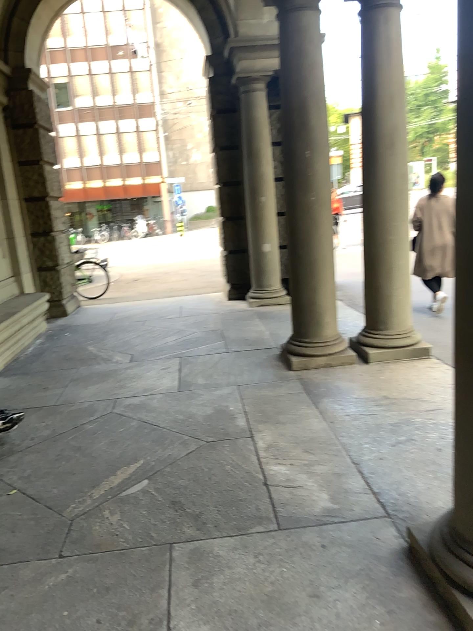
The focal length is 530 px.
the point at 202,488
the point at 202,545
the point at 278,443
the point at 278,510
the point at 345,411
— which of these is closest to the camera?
the point at 202,545

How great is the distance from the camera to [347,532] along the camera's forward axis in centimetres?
230

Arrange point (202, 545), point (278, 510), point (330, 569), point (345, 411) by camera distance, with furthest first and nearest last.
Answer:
1. point (345, 411)
2. point (278, 510)
3. point (202, 545)
4. point (330, 569)

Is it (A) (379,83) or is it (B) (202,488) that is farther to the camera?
(A) (379,83)

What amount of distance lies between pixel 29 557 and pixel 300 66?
3852mm

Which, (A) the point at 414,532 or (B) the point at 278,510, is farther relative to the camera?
(B) the point at 278,510

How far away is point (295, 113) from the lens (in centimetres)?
425

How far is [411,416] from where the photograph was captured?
3.43 metres

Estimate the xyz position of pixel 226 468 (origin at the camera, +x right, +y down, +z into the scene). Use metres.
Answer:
(-0.05, 0.89, 2.94)

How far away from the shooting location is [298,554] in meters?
2.19

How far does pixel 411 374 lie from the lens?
4230mm

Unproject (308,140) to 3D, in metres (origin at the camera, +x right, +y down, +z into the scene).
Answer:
(0.60, -1.38, 4.33)

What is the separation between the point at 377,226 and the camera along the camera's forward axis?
4.56 meters

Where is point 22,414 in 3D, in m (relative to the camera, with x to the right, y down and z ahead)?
(-1.60, 0.79, 3.94)

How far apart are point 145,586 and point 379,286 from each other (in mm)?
3337

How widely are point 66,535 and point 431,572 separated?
5.22ft

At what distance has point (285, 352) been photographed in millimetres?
4641

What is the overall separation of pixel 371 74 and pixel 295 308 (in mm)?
2026

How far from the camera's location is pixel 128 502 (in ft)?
8.75

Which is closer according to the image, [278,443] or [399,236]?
[278,443]

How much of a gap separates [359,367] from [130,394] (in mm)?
1933

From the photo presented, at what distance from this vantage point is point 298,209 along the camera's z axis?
175 inches

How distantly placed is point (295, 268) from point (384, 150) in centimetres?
124
